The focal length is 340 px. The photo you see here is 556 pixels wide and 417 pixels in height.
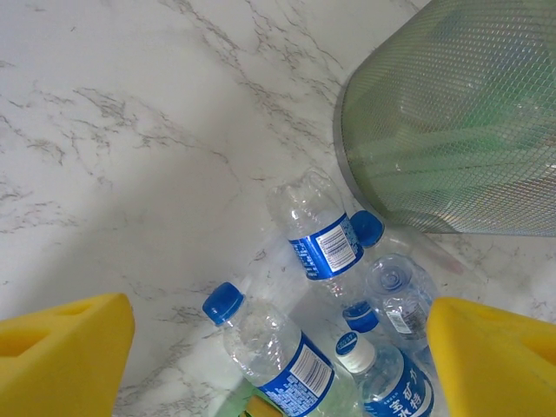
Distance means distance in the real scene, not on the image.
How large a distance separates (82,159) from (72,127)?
2.6cm

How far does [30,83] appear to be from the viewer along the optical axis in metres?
0.254

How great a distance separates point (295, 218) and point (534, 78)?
0.582 feet

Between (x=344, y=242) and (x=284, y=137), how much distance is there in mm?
122

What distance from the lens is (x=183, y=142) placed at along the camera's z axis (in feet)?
0.971

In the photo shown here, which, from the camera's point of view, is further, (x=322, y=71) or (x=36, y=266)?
(x=322, y=71)

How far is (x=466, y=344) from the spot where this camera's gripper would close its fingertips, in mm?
46

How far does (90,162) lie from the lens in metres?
0.265

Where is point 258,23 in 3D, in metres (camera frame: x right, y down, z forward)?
(-0.018, -0.184, 0.339)

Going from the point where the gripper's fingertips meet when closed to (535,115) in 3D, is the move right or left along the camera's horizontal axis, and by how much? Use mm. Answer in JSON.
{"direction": "right", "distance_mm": 137}

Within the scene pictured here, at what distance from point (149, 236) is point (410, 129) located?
0.224 meters

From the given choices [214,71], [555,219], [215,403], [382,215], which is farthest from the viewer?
[382,215]

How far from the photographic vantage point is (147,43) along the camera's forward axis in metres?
0.292

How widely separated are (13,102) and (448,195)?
334 mm

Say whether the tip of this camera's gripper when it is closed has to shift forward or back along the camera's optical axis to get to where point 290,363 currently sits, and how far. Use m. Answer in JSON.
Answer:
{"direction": "forward", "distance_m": 0.158}

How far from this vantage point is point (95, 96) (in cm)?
27.1

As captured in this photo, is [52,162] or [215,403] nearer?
[52,162]

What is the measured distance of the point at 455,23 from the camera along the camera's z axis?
0.719ft

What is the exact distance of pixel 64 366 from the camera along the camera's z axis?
67mm

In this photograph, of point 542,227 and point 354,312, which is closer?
point 542,227

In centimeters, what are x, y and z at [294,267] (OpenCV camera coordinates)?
(1.7, 5.8, 32.6)

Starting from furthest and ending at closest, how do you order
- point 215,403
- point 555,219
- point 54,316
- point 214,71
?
1. point 214,71
2. point 215,403
3. point 555,219
4. point 54,316

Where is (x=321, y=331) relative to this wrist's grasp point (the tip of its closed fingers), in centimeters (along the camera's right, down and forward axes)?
(4.3, 9.1, 23.5)

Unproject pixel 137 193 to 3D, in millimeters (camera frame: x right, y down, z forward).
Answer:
(-113, -11, 276)

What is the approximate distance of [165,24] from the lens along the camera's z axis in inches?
11.83

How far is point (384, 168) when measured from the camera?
0.302 m
